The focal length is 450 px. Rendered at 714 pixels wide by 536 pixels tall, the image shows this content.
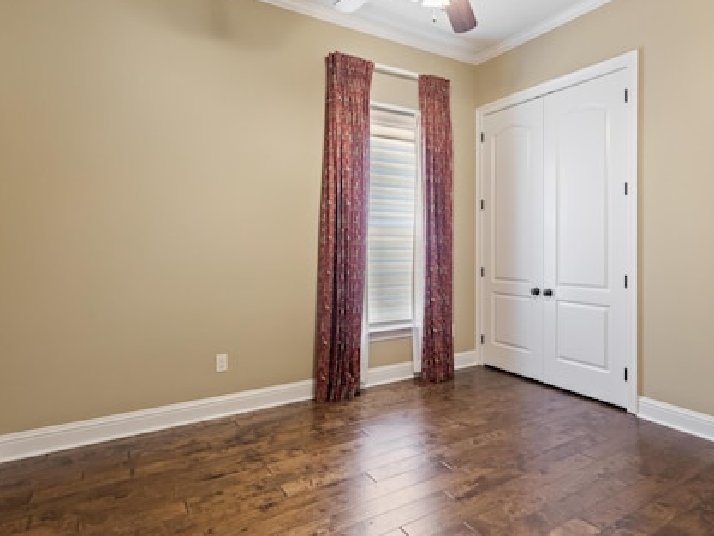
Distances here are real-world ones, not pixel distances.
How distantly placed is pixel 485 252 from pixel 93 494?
3356 millimetres

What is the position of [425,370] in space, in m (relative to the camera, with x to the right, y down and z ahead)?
(0.64, 0.91, 4.03)

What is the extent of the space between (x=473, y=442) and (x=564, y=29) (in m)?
3.24

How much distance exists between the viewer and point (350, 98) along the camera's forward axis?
12.0 feet

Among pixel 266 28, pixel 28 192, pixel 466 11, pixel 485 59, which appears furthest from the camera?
pixel 485 59

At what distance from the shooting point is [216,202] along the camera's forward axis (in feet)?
11.0

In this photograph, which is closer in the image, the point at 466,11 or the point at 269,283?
the point at 466,11

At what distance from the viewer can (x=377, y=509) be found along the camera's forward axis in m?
2.13

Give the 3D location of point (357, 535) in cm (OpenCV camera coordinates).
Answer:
(2, 110, 196)

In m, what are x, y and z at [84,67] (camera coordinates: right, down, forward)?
(-1.60, -1.23, 3.00)

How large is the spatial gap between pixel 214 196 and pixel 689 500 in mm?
3305

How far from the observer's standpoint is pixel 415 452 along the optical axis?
8.75ft

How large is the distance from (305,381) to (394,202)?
5.45ft

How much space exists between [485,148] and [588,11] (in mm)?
1453

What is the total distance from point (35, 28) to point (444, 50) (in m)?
3.01

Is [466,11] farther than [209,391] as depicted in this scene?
No

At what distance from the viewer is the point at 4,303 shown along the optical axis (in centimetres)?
289

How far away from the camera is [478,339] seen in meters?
4.42

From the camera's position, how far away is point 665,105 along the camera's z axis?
8.79 feet

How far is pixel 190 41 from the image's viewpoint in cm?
326

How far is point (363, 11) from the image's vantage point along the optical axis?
11.7 ft

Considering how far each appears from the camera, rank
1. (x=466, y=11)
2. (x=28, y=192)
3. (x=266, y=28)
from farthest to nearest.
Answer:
(x=266, y=28)
(x=28, y=192)
(x=466, y=11)

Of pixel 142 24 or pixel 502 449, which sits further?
pixel 142 24
